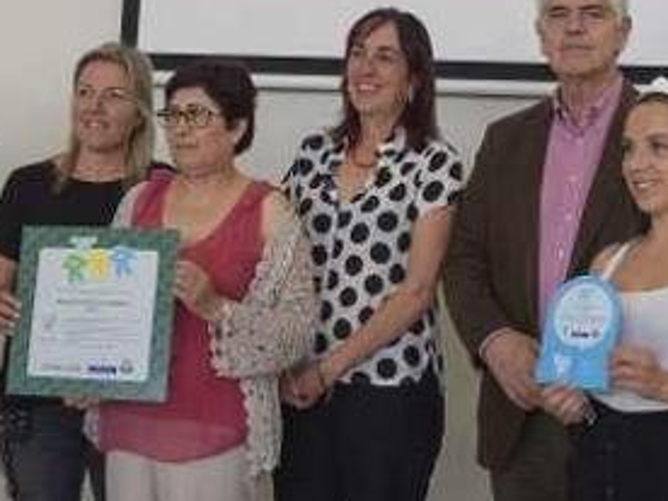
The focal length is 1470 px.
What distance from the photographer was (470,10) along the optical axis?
3656mm

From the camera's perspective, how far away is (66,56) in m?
4.07

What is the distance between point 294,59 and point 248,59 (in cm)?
13

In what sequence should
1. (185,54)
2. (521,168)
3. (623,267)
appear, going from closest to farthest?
(623,267) → (521,168) → (185,54)

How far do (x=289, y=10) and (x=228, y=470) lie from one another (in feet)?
5.11

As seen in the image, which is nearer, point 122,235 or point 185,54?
point 122,235

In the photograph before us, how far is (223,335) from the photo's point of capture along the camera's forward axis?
2599 mm

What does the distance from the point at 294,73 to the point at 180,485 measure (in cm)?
146

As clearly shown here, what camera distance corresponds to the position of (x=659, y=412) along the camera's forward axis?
216 cm

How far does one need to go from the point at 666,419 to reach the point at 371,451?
726 mm

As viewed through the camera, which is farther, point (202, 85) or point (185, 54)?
point (185, 54)

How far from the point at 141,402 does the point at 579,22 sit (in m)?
1.05

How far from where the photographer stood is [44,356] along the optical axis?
2.69m

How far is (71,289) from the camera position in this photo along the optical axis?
8.81 feet

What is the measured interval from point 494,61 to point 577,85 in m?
0.93

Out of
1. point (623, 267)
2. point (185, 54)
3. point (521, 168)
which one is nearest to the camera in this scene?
point (623, 267)

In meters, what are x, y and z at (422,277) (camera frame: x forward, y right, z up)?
(2.73, 0.17, -0.05)

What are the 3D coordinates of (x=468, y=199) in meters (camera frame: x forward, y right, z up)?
(2.77, 0.25, 0.09)

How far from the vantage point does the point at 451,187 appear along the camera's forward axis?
2783 millimetres

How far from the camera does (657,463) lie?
2.15 m

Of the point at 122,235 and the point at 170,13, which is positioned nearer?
the point at 122,235

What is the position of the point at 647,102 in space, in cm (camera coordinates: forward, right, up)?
(225, 48, 23)

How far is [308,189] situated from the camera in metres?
2.90
